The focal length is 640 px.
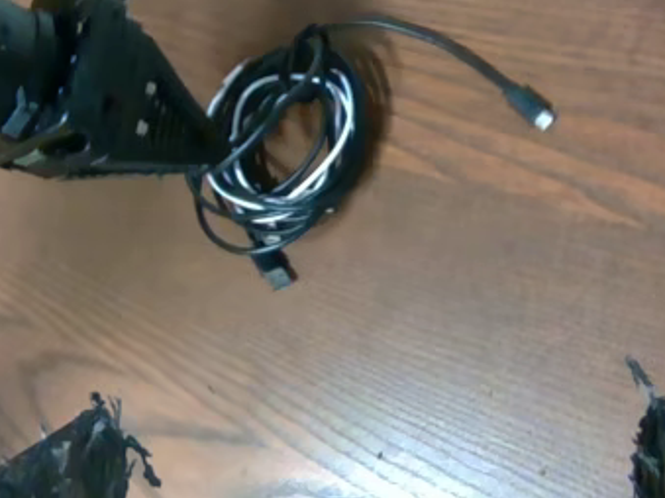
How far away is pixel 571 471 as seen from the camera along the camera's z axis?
0.303 meters

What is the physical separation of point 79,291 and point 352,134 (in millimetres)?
247

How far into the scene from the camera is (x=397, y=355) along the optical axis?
1.164 ft

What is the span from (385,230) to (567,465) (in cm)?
15.7

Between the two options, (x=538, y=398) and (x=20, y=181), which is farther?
(x=20, y=181)

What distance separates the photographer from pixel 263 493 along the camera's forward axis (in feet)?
1.245

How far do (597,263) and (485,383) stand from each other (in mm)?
84

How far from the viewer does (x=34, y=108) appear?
271 mm

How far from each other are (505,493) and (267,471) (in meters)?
0.140

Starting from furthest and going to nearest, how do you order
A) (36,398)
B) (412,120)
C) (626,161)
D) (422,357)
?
1. (36,398)
2. (412,120)
3. (422,357)
4. (626,161)

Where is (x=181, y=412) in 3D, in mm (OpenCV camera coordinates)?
(-96, 105, 417)

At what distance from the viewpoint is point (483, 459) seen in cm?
32.4

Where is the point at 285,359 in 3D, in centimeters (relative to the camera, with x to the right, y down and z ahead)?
(-2.8, 6.6, 38.8)

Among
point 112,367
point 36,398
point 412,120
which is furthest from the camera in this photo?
point 36,398

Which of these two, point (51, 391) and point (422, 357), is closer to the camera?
point (422, 357)

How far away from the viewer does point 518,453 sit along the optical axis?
0.316 meters

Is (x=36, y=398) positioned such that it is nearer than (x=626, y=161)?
No

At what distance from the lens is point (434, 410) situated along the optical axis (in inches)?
13.38

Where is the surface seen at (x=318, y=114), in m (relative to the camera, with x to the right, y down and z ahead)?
(-0.008, -0.086, 0.406)

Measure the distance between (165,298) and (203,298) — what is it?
0.032 metres

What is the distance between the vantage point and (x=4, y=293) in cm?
51.6

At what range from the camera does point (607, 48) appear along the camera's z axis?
12.98 inches

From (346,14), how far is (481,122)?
0.124m
